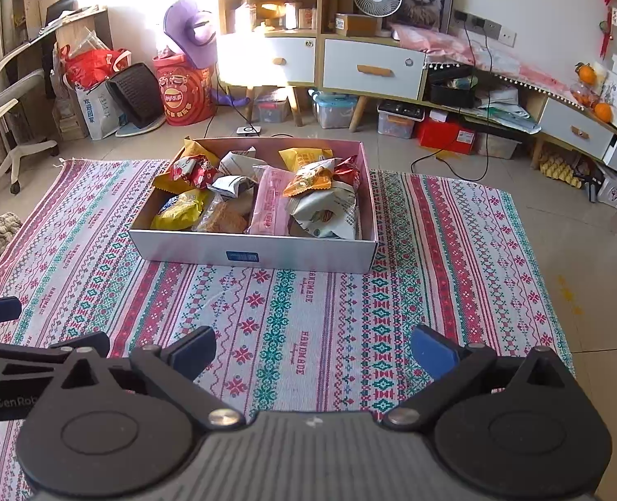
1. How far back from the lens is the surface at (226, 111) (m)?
~1.266 m.
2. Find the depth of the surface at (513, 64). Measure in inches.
~32.2 in.
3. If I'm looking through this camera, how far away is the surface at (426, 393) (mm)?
~62 mm.
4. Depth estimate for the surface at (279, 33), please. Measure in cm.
~89.0 cm.
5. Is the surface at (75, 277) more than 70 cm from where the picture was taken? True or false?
False.
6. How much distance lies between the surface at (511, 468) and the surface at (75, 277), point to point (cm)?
~40.3 cm.
